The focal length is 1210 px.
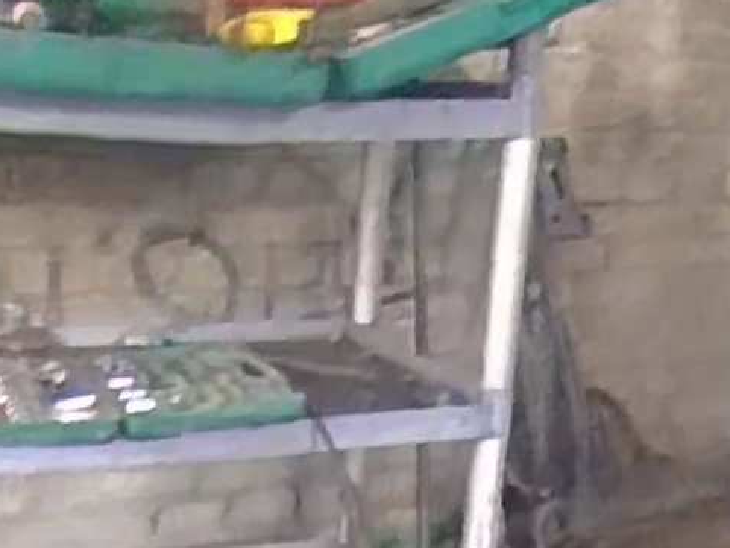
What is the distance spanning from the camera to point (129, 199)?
5.555 ft

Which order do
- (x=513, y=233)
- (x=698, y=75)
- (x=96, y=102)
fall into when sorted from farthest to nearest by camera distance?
(x=698, y=75), (x=513, y=233), (x=96, y=102)

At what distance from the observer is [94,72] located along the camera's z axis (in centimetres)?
103.4

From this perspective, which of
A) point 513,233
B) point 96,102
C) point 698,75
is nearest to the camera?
point 96,102

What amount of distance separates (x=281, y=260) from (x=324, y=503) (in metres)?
0.41

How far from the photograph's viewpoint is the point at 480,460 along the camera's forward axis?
137.0cm

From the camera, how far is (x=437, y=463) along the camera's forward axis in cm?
189.7

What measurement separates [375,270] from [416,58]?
0.76 metres

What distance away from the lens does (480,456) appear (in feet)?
4.49

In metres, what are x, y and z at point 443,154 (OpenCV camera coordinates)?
(0.116, -0.176, 1.857)

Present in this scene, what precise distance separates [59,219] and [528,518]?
799 mm

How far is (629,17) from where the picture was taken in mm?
2144

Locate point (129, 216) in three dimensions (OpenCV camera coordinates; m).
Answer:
(-0.320, -0.077, 1.644)

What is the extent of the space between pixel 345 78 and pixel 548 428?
2.887ft

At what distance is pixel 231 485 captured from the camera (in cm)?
179.9

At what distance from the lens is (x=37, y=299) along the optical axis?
1608 millimetres

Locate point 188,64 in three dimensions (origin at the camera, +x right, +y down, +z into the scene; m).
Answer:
(-0.154, -0.179, 1.071)

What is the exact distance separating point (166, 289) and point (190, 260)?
0.207ft

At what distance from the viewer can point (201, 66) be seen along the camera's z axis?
3.528ft

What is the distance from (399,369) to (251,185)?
1.511ft

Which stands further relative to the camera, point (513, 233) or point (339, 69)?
point (513, 233)
